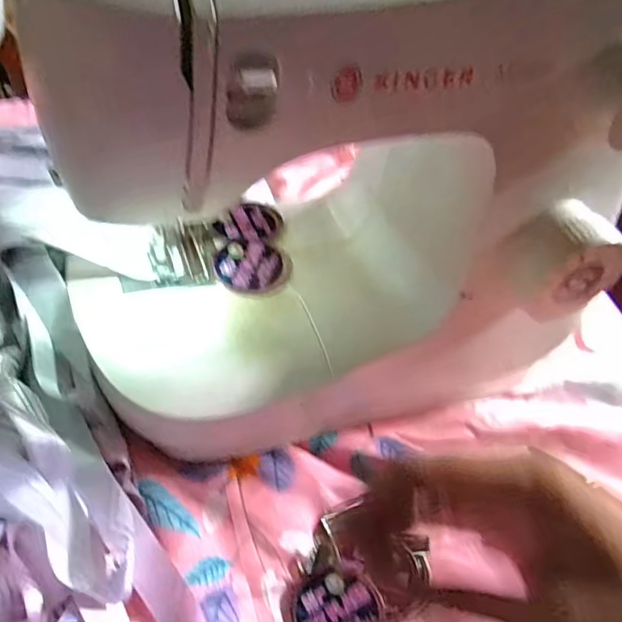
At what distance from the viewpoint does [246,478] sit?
1.208 ft

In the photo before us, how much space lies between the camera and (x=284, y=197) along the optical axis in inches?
23.00

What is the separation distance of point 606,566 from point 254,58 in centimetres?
22.1

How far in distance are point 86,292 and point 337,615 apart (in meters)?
0.244

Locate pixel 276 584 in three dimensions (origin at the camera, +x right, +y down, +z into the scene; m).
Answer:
(-0.023, 0.161, 0.325)

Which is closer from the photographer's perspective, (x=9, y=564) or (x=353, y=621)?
(x=9, y=564)

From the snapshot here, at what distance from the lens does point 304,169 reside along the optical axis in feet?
2.049

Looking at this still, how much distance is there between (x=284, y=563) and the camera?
334 mm

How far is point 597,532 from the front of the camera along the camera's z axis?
19.2cm

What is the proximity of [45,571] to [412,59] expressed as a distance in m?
0.311

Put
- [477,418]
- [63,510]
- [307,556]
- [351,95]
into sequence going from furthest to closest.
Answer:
1. [477,418]
2. [307,556]
3. [63,510]
4. [351,95]

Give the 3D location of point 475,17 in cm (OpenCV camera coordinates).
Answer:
(6.9, -12.9, 27.1)

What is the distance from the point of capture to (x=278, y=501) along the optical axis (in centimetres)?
36.1

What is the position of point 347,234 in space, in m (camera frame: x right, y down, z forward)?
(0.021, -0.054, 0.416)

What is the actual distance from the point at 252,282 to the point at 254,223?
0.197 ft

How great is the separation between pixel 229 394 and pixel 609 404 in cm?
30.6

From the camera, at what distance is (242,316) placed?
13.93 inches

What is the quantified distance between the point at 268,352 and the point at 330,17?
18.0 cm

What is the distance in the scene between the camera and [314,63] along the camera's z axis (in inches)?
9.71

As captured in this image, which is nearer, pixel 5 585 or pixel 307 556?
pixel 5 585

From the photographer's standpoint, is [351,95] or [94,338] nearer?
[351,95]

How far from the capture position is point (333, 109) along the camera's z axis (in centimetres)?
26.3

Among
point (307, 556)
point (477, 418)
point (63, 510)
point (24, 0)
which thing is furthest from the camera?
point (477, 418)
